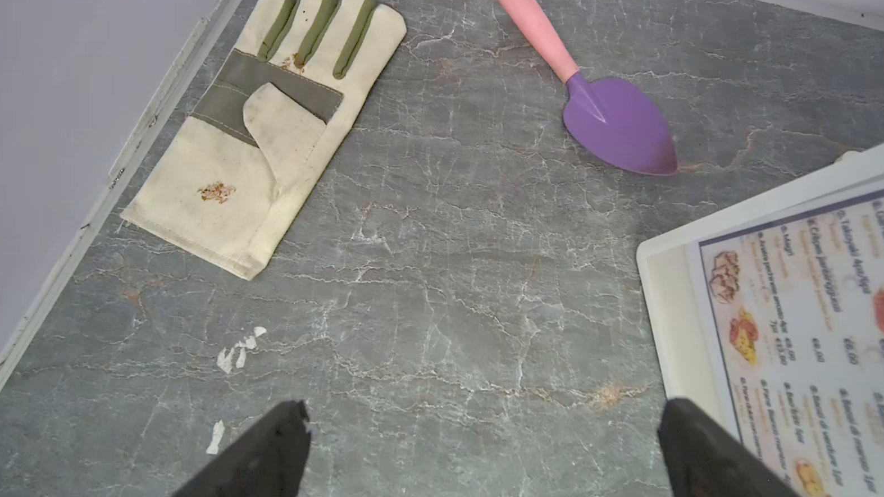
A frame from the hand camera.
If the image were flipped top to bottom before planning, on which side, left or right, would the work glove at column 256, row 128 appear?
left
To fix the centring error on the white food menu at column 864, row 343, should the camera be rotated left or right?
right
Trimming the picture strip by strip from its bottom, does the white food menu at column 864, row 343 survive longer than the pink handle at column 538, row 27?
no
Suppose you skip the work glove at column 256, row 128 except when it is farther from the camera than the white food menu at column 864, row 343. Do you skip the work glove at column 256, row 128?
no
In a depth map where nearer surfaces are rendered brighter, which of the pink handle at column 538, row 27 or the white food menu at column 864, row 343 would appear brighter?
the white food menu
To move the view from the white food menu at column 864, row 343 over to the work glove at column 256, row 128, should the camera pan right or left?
left
